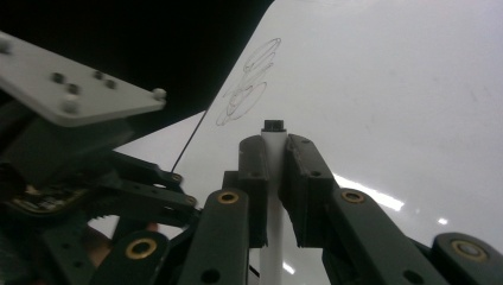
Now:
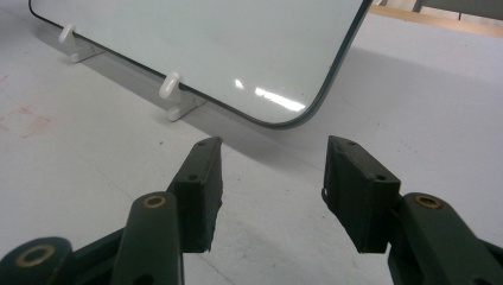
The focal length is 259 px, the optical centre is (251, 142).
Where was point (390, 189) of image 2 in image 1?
on the gripper
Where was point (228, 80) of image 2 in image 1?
out of view
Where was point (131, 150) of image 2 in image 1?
out of view
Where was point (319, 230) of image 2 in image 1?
out of view
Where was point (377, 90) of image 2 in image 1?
out of view
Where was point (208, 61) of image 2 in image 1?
out of view
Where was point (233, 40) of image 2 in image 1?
out of view
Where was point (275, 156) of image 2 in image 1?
out of view
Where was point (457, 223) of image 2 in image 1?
on the gripper
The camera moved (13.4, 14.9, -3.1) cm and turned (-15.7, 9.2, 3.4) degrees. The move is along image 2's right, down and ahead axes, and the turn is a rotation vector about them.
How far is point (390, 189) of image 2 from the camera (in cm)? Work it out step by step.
Same point in image 1: it moves with the camera, so can't triangulate
Depth by eye: about 7.0 cm
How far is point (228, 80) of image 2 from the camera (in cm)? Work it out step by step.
Same point in image 1: out of view, so can't triangulate
Depth by eye: about 18.5 cm
